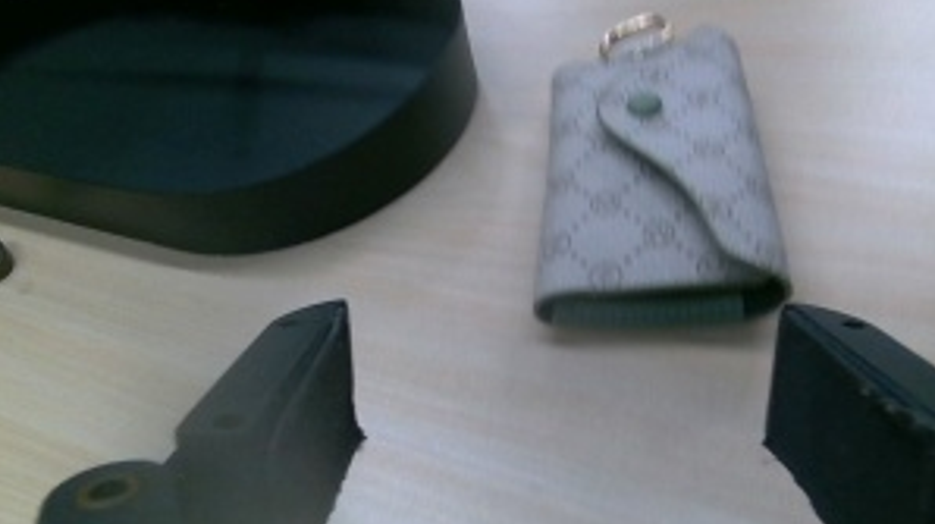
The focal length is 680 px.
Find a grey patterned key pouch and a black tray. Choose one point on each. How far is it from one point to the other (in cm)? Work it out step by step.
Grey patterned key pouch: pixel (660, 249), depth ~ 17.4 cm
Black tray: pixel (196, 101), depth ~ 29.6 cm
Gap across the image ~ 18.9 cm
Depth gap = 29.6 - 17.4 = 12.2 cm
Distance = sqrt(gap across the image**2 + depth gap**2) = sqrt(18.9**2 + 12.2**2) = 22.5 cm
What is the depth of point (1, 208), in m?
0.279
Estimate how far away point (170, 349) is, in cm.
21.2
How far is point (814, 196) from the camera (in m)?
0.202
